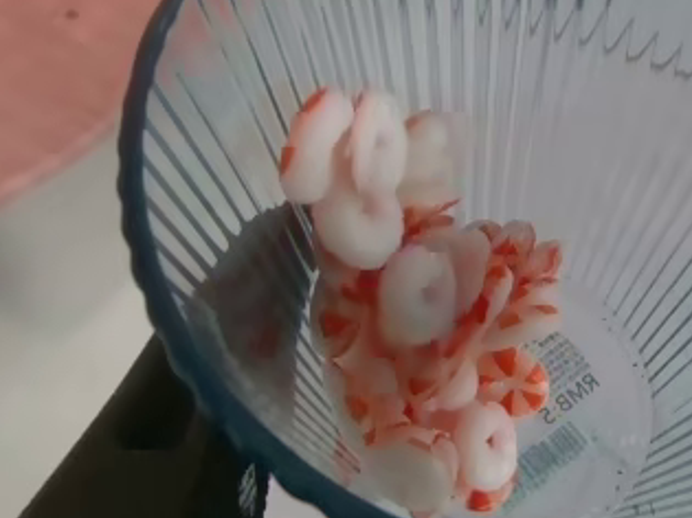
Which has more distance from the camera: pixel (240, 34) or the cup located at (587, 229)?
The cup located at (587, 229) is deeper.

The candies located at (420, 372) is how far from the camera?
12.9 centimeters or so.

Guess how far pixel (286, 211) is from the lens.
12.0 centimeters, roughly.

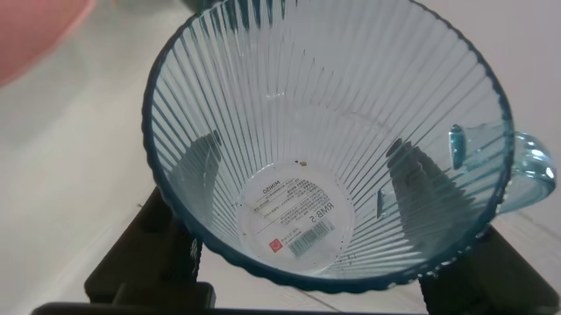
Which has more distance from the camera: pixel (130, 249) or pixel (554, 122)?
Pixel (554, 122) is deeper.

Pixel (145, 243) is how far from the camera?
7.4 centimeters or so.

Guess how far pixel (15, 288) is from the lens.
36.4 centimeters, roughly.

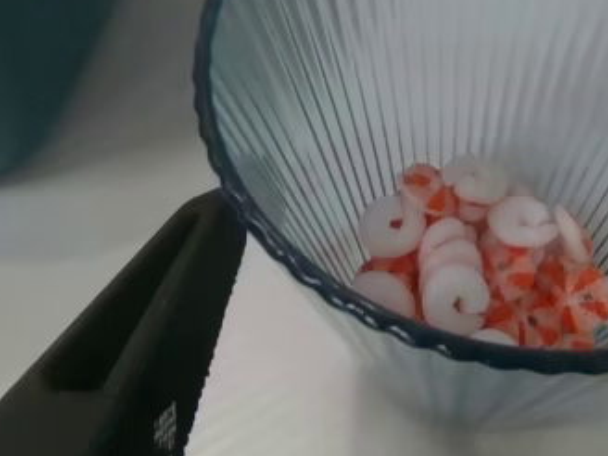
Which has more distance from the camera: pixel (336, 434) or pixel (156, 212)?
Pixel (156, 212) is deeper.

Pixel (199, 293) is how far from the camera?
10.0 centimeters or so.

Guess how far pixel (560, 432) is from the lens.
14.9 centimeters, roughly.

